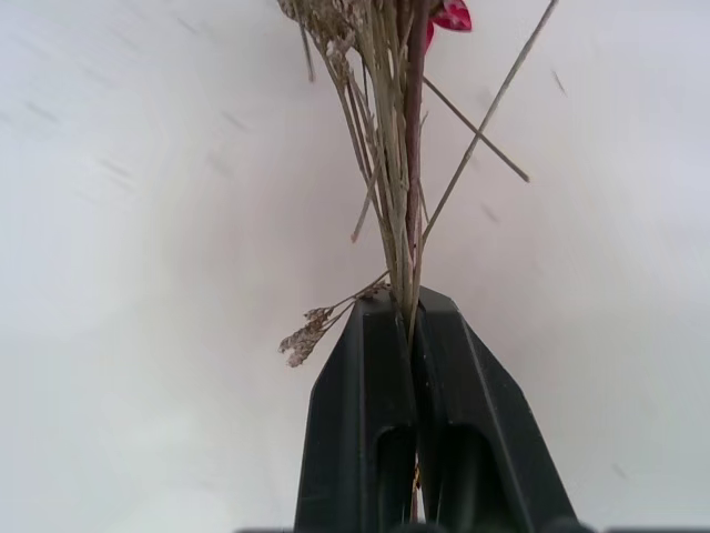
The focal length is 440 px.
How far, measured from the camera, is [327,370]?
0.073 meters

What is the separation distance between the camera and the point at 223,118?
15.5 centimetres

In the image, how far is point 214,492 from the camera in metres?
0.145

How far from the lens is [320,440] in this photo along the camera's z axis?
2.47 inches

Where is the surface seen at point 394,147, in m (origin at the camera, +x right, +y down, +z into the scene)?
(0.007, -0.022, 0.077)

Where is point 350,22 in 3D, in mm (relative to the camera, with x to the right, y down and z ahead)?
(-1, -46, 81)

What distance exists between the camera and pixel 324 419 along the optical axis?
0.065 metres

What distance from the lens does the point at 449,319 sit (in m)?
0.078

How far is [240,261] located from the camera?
0.149 metres

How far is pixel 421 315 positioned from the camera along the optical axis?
0.080 m

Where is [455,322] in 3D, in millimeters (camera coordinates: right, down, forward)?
(18, 9, 78)

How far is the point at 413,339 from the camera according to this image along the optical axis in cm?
8.1

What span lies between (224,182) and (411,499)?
12.3cm
